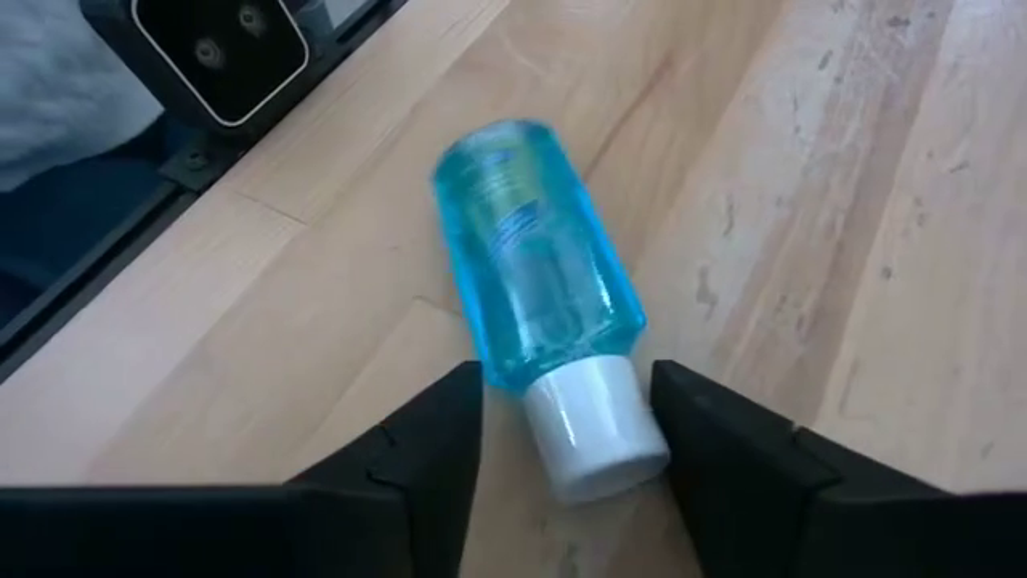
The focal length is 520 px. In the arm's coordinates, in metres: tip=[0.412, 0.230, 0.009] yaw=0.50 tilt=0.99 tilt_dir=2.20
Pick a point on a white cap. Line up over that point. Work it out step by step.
White cap: at (594, 421)
Going straight down, the gripper lands at: (565, 379)
Gap right in the picture ~ 0.006 m
Gap up in the picture ~ -0.014 m
Picture right, in the arm's axes = (cos(yaw), sin(yaw)) = (cos(0.50), sin(0.50)) = (0.878, 0.479)
Picture up, in the arm's axes = (-sin(yaw), cos(yaw)) = (-0.479, 0.878)
Move = gap right * picture right + gap up * picture up = 0.006 * (0.878, 0.479) + (-0.014) * (-0.479, 0.878) = (0.012, -0.009) m
New position = tip + move = (0.412, 0.230) + (0.012, -0.009) = (0.424, 0.221) m
Distance to move = sqrt(0.012**2 + (-0.009)**2) = 0.015 m
Lined up to begin with (within 0.02 m)? 0.015 < 0.02, so yes
